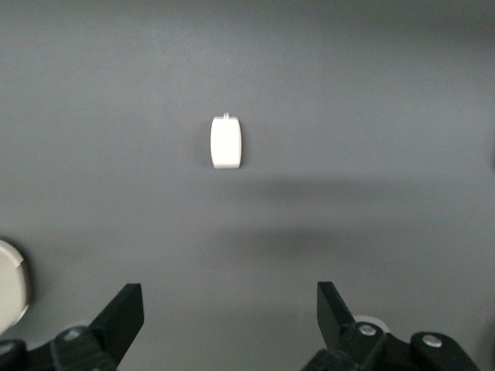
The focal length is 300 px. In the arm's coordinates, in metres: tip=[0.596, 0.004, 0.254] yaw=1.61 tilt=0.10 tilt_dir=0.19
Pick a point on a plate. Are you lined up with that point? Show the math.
Plate: pixel (11, 290)
Where the gripper would land: (239, 198)
Error right in the image ~ -0.309 m
Error up in the image ~ -0.110 m
Image right, in the arm's axes = (cos(yaw), sin(yaw)) = (cos(1.61), sin(1.61)) = (-0.039, 0.999)
Image up, in the arm's axes = (-sin(yaw), cos(yaw)) = (-0.999, -0.039)
Move = error right * image right + error up * image up = -0.309 * (-0.039, 0.999) + (-0.110) * (-0.999, -0.039) = (0.122, -0.304) m
Target = tip + move = (0.596, 0.004) + (0.122, -0.304) = (0.718, -0.300) m
Length of the move = sqrt(0.122**2 + (-0.304)**2) = 0.328 m
Lined up (within 0.02 m)? 0.328 >= 0.02, so no
